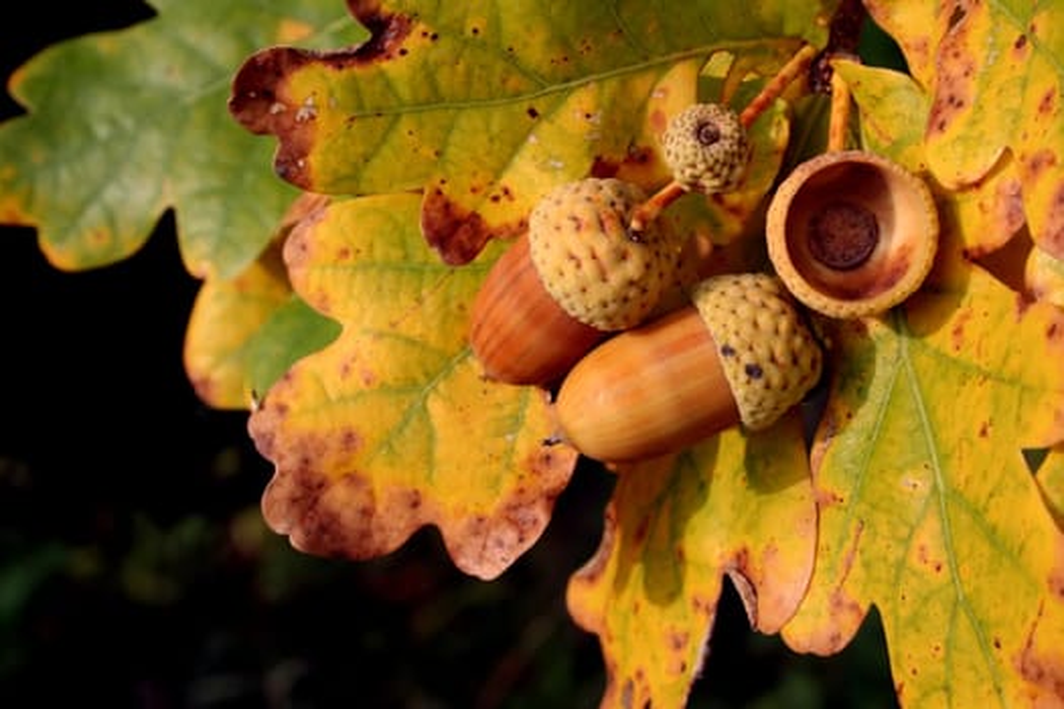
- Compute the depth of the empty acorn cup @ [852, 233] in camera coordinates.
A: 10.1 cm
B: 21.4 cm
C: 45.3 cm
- B
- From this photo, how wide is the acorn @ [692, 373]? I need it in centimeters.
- 1.3 cm
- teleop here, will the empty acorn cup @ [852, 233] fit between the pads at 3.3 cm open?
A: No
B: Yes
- B
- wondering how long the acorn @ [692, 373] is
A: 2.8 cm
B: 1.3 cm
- A
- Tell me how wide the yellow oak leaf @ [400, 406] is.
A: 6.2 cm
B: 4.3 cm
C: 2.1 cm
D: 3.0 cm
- B
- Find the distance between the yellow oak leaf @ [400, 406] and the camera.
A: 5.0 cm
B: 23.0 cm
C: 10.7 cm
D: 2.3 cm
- B
